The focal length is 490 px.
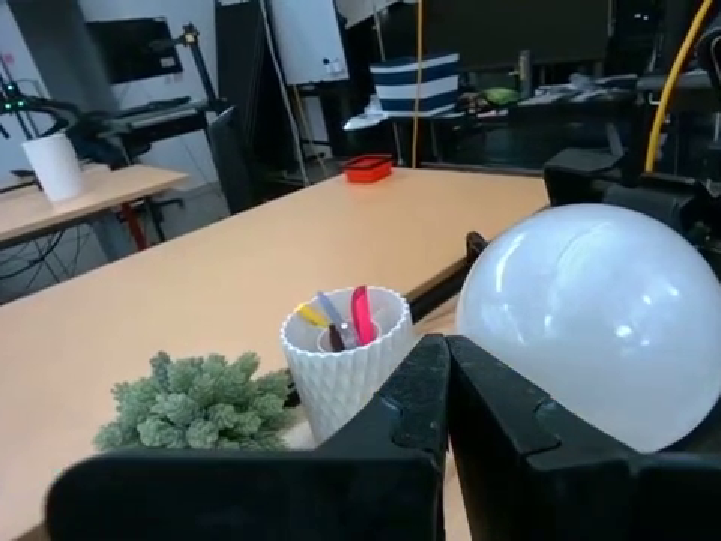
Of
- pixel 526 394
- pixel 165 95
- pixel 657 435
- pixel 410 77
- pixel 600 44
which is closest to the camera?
pixel 526 394

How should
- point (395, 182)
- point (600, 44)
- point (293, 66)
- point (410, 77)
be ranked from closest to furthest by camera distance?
point (395, 182), point (410, 77), point (600, 44), point (293, 66)

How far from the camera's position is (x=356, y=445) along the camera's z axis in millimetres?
60

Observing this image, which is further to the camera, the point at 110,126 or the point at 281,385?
the point at 110,126

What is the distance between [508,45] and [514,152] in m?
0.923

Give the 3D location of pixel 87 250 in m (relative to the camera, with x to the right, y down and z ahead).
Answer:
(-1.691, -0.125, 3.121)

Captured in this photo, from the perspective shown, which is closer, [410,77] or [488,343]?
[488,343]

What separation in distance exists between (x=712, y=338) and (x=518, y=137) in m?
2.503

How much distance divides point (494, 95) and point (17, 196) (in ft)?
7.639

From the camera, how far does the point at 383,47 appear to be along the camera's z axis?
11.382 ft

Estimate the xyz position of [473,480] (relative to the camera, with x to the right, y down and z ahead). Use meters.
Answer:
(0.019, 0.035, 0.078)

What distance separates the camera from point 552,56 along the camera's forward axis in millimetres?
2839

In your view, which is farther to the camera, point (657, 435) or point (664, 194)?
point (664, 194)

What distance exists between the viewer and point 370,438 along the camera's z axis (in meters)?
0.061

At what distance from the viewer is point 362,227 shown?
107.3cm

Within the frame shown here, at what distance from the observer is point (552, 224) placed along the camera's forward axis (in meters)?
0.120

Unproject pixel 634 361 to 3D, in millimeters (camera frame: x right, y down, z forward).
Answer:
(60, 20, 101)

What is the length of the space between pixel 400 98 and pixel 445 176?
49.37 inches

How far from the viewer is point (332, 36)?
11.348 feet

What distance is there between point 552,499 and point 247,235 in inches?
45.66

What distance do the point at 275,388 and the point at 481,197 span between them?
0.832m

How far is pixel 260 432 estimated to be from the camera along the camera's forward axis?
1.279 ft

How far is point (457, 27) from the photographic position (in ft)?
9.933
